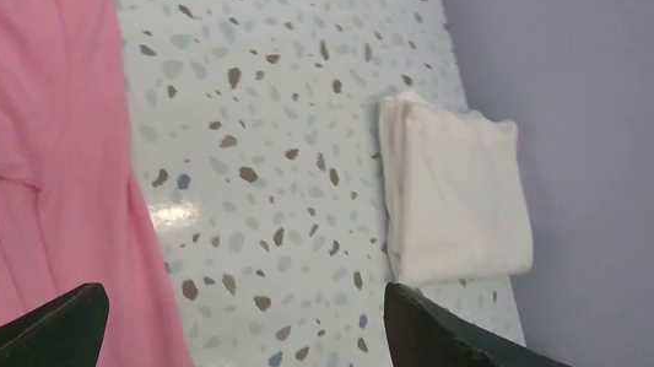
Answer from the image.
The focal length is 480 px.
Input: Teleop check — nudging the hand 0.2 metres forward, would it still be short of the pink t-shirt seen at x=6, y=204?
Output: no
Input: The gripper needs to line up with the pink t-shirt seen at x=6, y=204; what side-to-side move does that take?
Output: left by 0.186 metres
